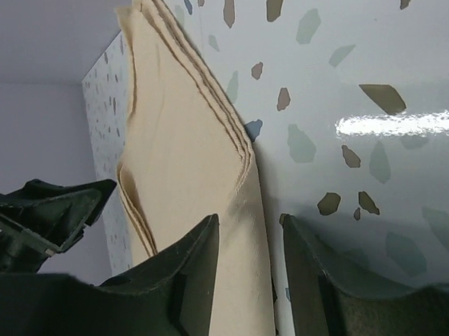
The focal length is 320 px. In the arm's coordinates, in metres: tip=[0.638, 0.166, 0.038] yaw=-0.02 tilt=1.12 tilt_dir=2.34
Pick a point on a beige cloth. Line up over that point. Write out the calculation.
Beige cloth: pixel (186, 169)
Going straight down, the gripper lands at: (279, 214)
Gap right in the image ≈ -0.112 m
Gap up in the image ≈ 0.010 m
Image right, in the arm's axes = (cos(yaw), sin(yaw)) = (cos(-0.02), sin(-0.02)) = (1.000, -0.020)
Image up, in the arm's axes = (-sin(yaw), cos(yaw)) = (0.020, 1.000)
Move = gap right × image right + gap up × image up = -0.112 × (1.000, -0.020) + 0.010 × (0.020, 1.000) = (-0.112, 0.012) m
Target = tip + move = (0.638, 0.166) + (-0.112, 0.012) = (0.526, 0.178) m
Distance to move = √((-0.112)² + 0.012²) = 0.113 m
Lined up to begin with (within 0.02 m)? 0.113 ≥ 0.02, so no
